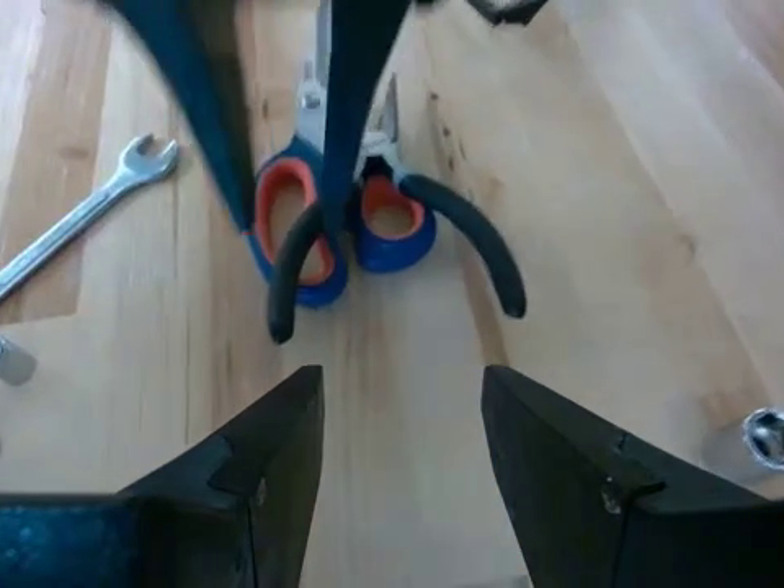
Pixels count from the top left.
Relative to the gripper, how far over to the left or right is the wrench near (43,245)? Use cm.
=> Left by 15.6 centimeters.
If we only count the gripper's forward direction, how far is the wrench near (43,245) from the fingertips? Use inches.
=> 5.4 inches.
